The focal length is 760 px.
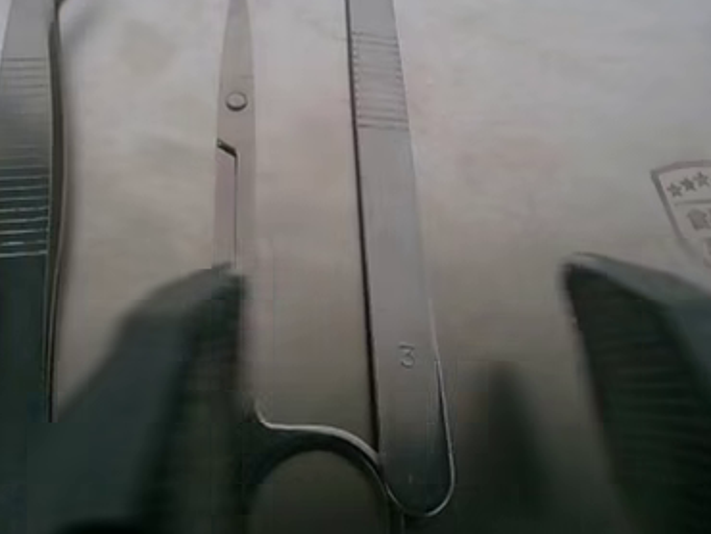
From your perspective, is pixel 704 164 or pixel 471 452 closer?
pixel 471 452

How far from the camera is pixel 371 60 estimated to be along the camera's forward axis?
132 mm

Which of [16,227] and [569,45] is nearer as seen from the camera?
[16,227]

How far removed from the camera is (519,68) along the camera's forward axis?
5.30 inches

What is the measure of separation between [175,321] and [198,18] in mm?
67

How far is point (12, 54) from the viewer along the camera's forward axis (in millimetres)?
121

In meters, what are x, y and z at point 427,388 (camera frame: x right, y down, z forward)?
(0.010, 0.017, 0.109)

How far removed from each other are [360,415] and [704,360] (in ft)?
0.158

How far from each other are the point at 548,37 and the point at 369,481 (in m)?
0.087

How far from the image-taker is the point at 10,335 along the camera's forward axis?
0.101 metres

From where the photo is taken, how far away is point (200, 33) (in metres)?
0.129

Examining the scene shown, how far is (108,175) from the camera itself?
0.114m

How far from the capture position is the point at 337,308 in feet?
0.366

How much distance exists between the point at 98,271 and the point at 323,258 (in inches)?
1.29

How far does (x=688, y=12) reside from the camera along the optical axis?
0.483ft

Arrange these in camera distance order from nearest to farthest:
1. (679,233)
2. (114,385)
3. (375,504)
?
(114,385) < (375,504) < (679,233)

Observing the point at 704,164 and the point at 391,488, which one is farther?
the point at 704,164

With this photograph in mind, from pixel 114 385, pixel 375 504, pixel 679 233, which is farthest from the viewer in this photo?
pixel 679 233

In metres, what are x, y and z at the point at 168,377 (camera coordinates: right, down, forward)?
(-0.018, 0.010, 0.072)

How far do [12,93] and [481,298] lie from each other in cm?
8.2

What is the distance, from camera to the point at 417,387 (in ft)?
0.357

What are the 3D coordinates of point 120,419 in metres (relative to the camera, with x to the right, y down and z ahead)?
(-0.021, 0.013, 0.067)

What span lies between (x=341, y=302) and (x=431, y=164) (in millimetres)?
28
